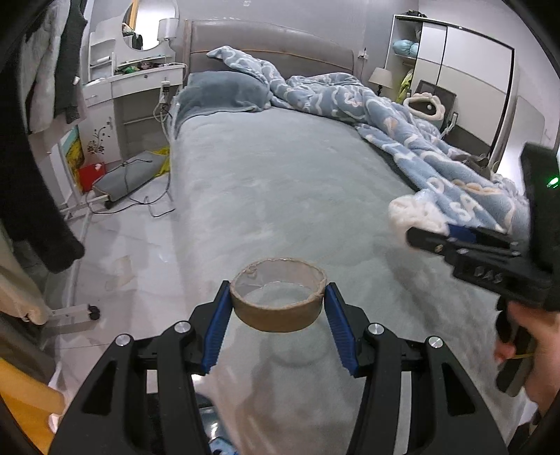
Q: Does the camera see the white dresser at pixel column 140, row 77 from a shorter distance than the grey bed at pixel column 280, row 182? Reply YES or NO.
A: NO.
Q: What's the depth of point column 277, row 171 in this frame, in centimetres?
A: Estimated at 36.3 centimetres.
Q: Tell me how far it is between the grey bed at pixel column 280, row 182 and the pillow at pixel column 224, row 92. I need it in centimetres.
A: They're about 67.6 centimetres apart.
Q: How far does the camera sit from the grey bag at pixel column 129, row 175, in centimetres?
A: Somewhere near 95.4 centimetres.
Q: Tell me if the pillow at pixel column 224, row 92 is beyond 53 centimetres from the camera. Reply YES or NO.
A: YES.
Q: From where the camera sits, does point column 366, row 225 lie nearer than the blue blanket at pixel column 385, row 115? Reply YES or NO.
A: YES.
